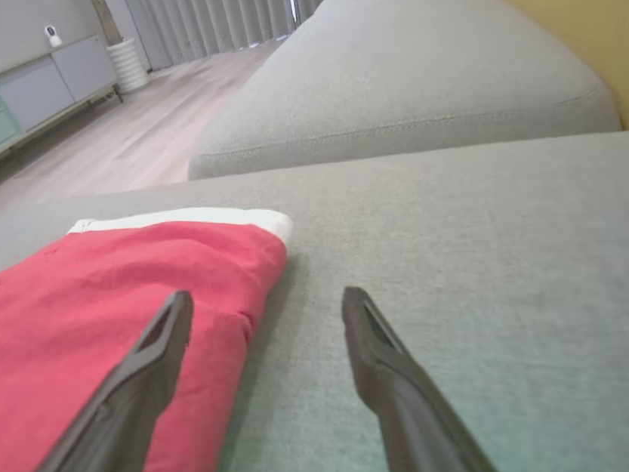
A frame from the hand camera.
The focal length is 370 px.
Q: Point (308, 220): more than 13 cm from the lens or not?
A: yes
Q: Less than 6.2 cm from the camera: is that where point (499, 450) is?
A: no
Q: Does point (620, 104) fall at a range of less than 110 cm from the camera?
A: yes
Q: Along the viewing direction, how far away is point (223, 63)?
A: 310.4 cm
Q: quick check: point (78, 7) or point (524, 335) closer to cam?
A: point (524, 335)
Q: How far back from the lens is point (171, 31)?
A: 350.6 cm
